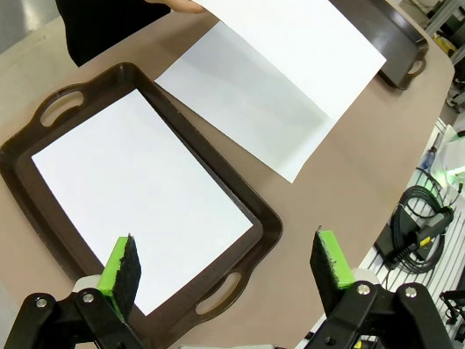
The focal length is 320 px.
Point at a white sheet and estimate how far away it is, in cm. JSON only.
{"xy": [222, 79], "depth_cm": 57.3}
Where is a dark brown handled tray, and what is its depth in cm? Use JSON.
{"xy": [160, 328], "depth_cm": 39.2}
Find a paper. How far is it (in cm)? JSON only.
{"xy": [121, 174], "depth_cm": 46.5}
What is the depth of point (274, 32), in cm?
43.7
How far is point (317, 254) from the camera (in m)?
0.130
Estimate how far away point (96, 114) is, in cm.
49.4
